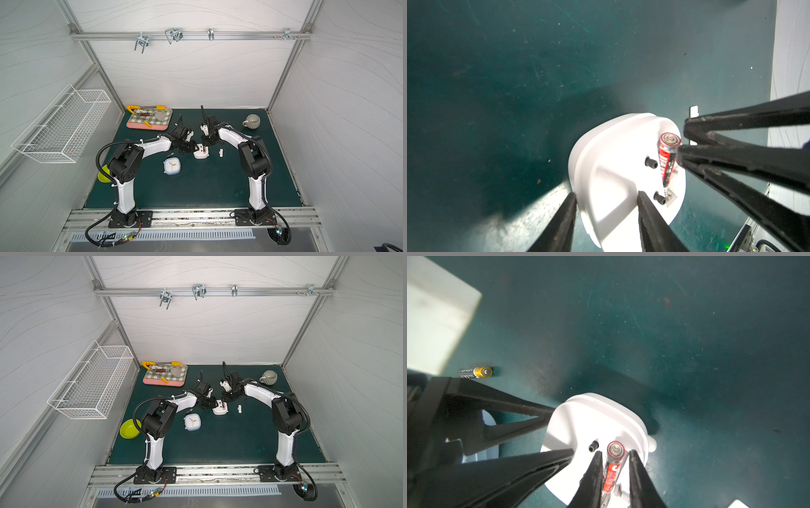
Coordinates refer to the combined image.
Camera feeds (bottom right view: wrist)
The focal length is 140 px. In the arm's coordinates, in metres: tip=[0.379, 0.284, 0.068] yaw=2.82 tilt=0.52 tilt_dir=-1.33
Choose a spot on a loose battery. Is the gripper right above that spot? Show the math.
Loose battery: pixel (476, 372)
Spot straight below the gripper: (615, 453)
Error right in the image: about -0.216 m
Error up in the image: about 0.054 m
Image right, in the arm's axes = (cos(yaw), sin(yaw)) = (cos(2.82), sin(2.82)) = (-0.949, 0.316)
Image up, in the arm's axes = (-sin(yaw), cos(yaw)) = (-0.316, -0.949)
Move = error right * image right + error up * image up = -0.216 * (-0.949, 0.316) + 0.054 * (-0.316, -0.949) = (0.188, -0.120) m
New position = tip + move = (0.379, 0.284) + (0.188, -0.120) = (0.567, 0.164) m
Distance to move = sqrt(0.188^2 + (-0.120)^2) = 0.223 m
Lined up (within 0.02 m)? 0.223 >= 0.02, so no
